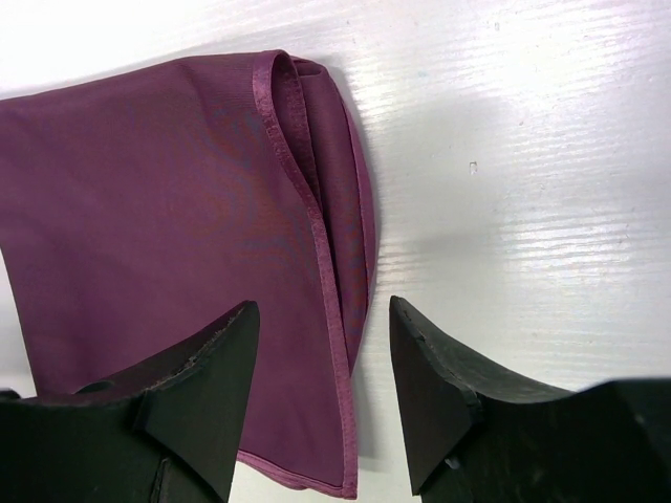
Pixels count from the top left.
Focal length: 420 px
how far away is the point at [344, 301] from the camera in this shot Its depth is about 218 millimeters.
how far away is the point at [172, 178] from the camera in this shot Its depth is about 223 millimeters.
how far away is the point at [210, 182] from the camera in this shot Its depth is about 217 millimeters.
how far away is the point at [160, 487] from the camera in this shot Its depth is about 70 millimeters.
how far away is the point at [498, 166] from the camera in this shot Its depth is about 180 millimeters.
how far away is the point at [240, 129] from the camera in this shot Its depth is about 203 millimeters.
